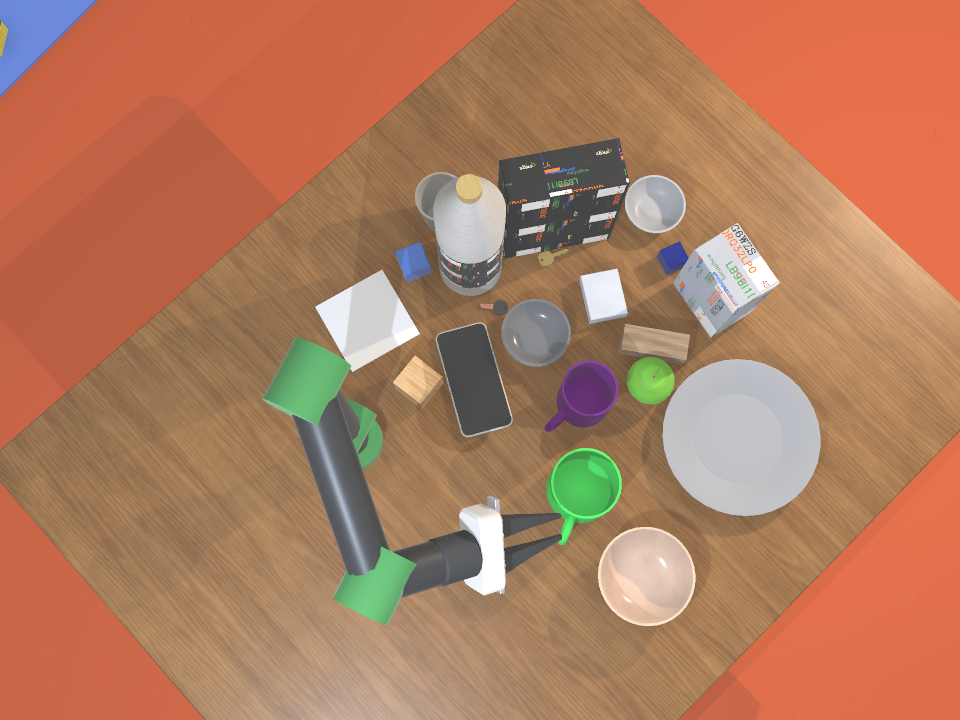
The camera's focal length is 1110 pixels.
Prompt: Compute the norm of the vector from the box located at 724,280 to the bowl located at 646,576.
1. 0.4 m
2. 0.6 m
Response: 1. 0.4 m

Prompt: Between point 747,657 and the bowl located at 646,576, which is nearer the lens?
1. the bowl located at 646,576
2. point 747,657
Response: 1. the bowl located at 646,576

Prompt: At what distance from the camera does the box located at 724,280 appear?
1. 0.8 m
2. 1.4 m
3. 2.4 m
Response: 2. 1.4 m

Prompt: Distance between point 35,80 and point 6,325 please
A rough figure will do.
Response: 0.5 m

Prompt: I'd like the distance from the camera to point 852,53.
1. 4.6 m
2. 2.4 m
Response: 2. 2.4 m

